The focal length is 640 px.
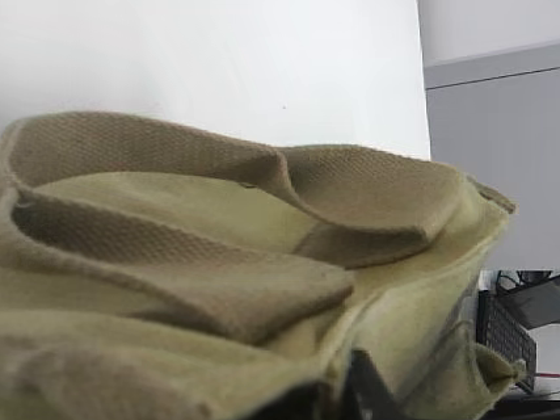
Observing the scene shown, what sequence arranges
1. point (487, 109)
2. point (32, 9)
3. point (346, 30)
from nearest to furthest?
point (32, 9), point (346, 30), point (487, 109)

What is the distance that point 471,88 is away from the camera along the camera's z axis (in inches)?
47.97

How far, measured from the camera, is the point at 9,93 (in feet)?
0.95

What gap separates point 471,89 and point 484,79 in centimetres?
3.2

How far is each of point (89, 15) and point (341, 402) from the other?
0.928ft

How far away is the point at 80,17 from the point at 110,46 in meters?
0.02

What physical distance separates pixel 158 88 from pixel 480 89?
38.30 inches

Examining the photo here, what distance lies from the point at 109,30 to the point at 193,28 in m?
0.07

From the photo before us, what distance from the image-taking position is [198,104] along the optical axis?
390 mm

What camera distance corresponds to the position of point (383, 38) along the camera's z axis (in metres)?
0.62

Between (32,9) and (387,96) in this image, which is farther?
(387,96)

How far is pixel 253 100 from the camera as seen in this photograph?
1.430 ft

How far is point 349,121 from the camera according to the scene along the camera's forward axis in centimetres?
54.9

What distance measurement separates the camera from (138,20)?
0.35 m

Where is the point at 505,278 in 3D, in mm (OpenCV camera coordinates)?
(596, 182, 1681)

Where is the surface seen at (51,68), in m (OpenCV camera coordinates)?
(-0.105, -0.065, 0.308)

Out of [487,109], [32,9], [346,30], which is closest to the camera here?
[32,9]

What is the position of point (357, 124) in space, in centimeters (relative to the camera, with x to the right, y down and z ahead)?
(6.7, -7.5, 56.0)

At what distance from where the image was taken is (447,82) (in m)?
1.23

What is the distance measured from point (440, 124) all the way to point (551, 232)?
1.009 feet

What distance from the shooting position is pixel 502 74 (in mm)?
1182

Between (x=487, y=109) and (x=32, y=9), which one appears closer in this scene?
(x=32, y=9)
